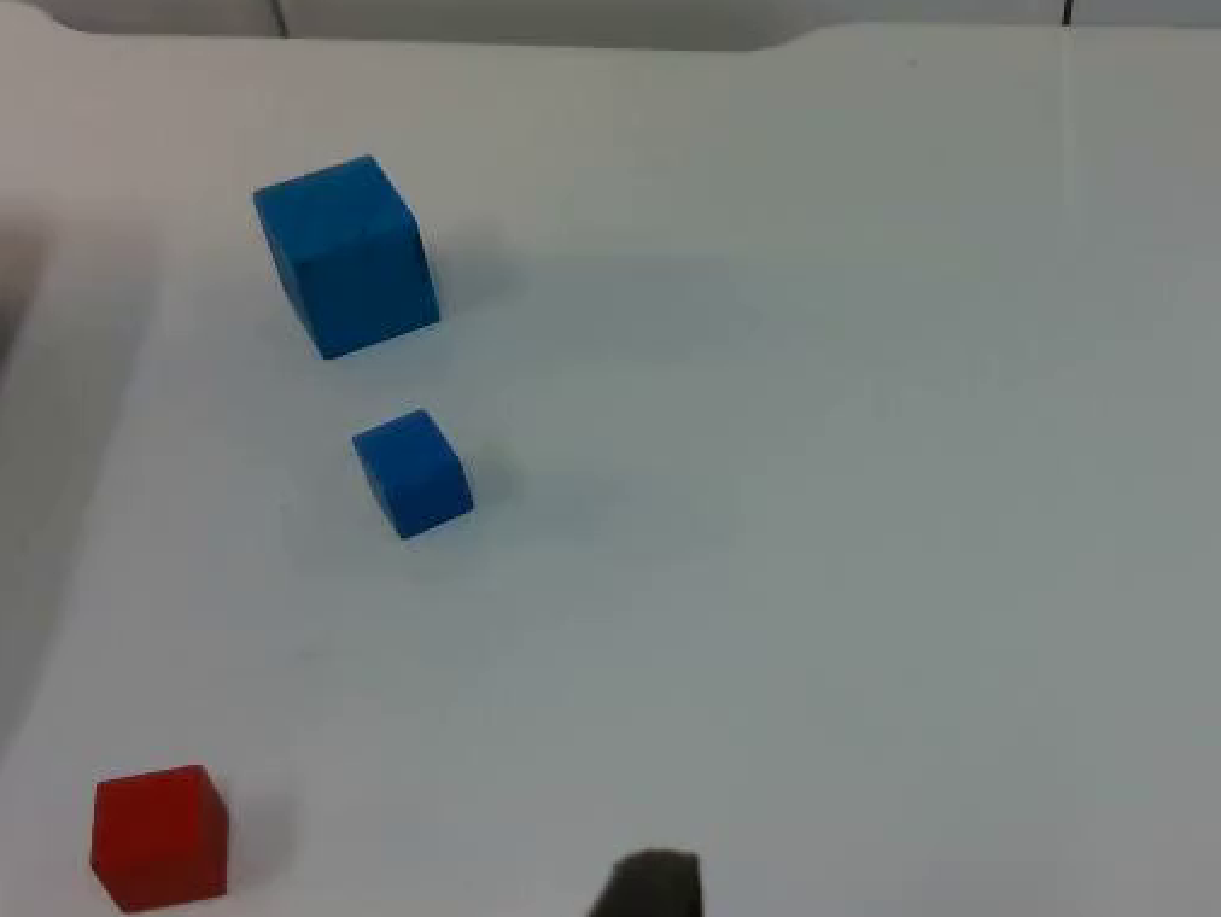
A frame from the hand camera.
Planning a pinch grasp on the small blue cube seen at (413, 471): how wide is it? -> I'd estimate 0.032 meters.
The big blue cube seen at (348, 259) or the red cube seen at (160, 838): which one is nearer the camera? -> The red cube sits closer.
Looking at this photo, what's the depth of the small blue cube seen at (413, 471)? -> About 0.507 meters from the camera.
